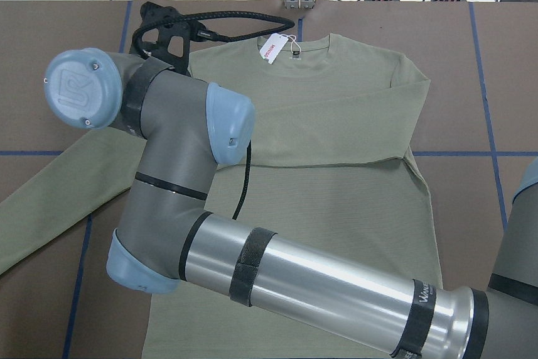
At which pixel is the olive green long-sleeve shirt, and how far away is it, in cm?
(334, 161), 88.8 cm
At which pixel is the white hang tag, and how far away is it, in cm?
(274, 44), 98.4 cm
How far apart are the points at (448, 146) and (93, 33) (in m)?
0.827
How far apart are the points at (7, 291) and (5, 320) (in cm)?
5.2
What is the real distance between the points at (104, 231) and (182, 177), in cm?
48.7
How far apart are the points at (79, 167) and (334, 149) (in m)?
0.515
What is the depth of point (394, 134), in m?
0.894
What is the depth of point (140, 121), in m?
0.438
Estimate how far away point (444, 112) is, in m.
0.938
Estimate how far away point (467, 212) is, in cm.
85.8
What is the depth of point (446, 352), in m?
0.389
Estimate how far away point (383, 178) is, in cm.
88.1
